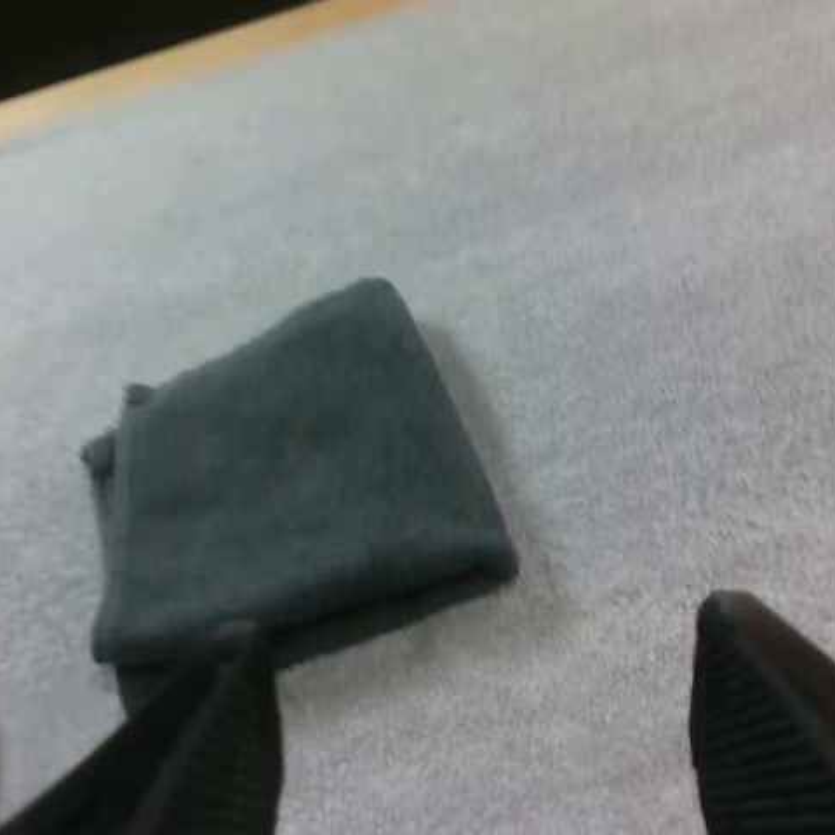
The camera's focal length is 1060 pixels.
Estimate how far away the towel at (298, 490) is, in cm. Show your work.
Physical size ~ 15.5 cm
Edge pixels: (106, 574), (460, 420)
Size in the image = sqrt((460 - 106)**2 + (574 - 420)**2) = 386 px
Depth = focal length * physical size / size in the image = 1060 * 15.5 / 386 = 42.6 cm
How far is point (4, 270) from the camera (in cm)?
63.7
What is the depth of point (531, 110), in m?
0.602
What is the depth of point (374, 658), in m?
0.391
